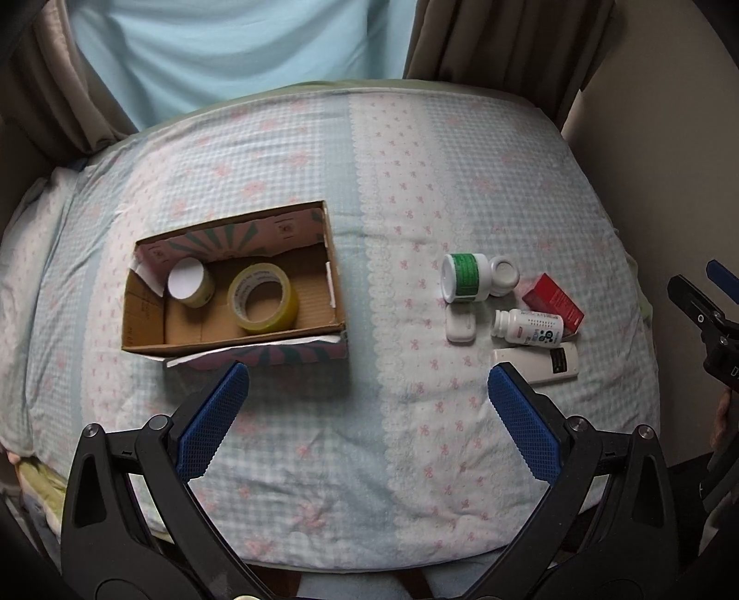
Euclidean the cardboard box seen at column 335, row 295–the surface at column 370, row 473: 245 mm
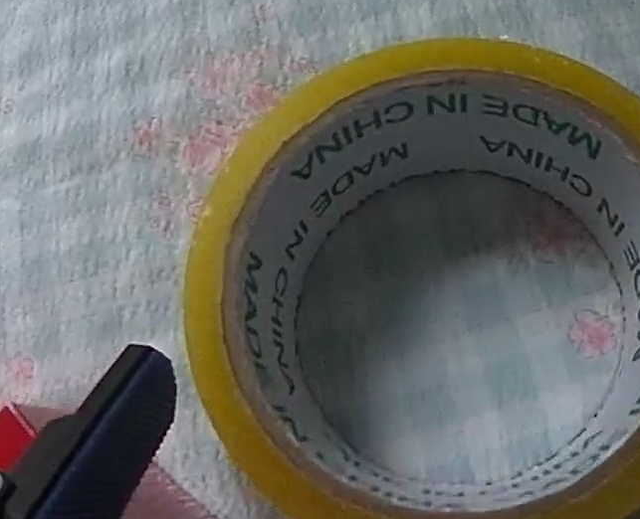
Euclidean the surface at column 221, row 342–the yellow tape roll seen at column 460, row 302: 54 mm
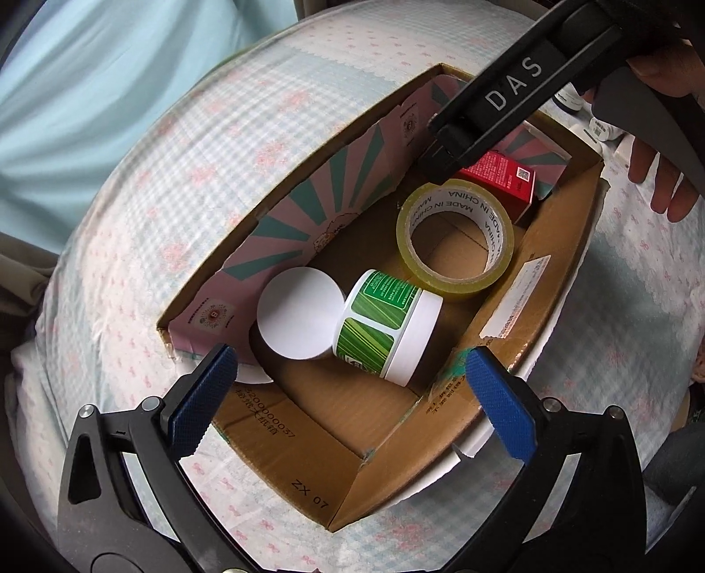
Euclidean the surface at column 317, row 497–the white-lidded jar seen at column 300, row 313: 132 mm
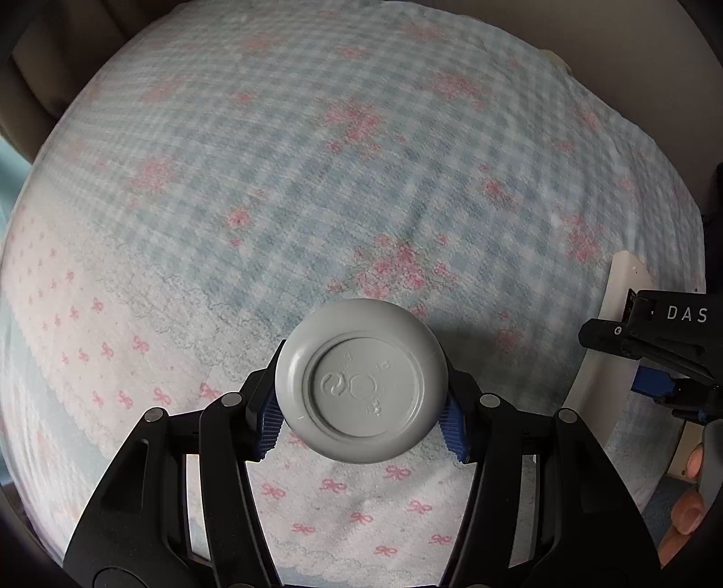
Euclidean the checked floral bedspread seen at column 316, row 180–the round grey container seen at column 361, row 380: 128 mm
